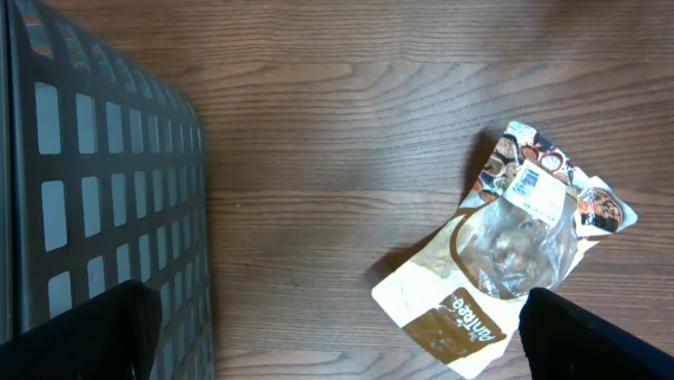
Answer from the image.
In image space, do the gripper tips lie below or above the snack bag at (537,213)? below
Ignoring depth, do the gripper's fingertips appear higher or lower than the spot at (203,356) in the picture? higher
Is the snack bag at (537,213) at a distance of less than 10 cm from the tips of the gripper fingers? no
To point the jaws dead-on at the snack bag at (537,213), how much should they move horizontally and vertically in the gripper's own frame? right: 17.2 cm / down: 10.4 cm
